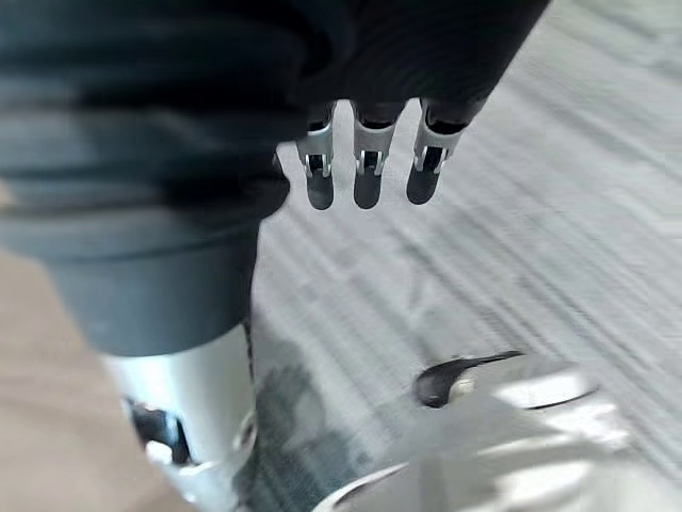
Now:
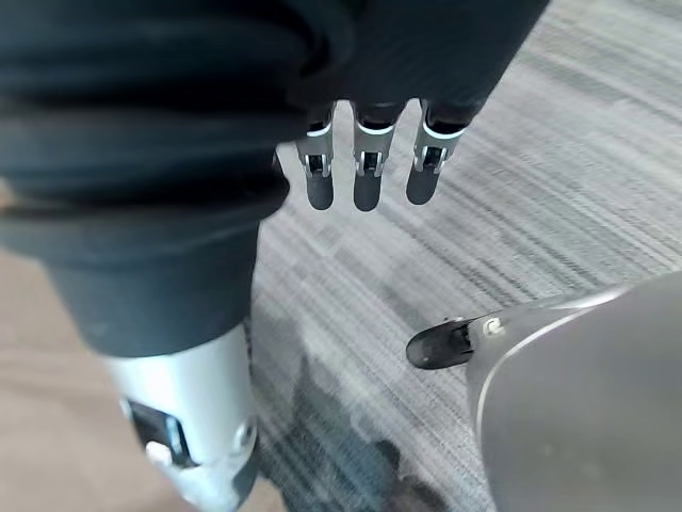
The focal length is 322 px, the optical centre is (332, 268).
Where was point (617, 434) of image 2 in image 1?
out of view
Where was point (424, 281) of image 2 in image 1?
[437, 315]
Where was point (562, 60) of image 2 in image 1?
[580, 116]
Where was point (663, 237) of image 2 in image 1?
[672, 296]
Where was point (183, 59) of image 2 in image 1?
on the gripper
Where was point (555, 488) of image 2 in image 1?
out of view
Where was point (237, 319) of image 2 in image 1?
on the gripper
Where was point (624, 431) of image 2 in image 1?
out of view
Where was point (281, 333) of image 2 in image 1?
[284, 355]
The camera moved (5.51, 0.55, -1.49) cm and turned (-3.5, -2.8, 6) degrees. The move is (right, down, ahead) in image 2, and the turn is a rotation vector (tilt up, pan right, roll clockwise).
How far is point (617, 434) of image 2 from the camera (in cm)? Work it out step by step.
Same point in image 1: out of view, so can't triangulate
Estimated depth: about 14.7 cm
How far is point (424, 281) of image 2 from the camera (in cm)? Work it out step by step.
Same point in image 1: (437, 315)
Lens distortion: small
Corrected for the turn = (437, 315) rotated by (3.5, 2.8, -6) degrees = (457, 284)
Shift in x = 457 - 424 = 33 px
Pixels from centre = 457 - 332 = 125 px
Depth = (focal length * move right - pixels from centre * move ahead) / shift = (322 * 5.51 - 125 * (-1.49)) / 33 = (1774.22 - (-186.25)) / 33 = 1960.47 / 33 = 59.4 cm
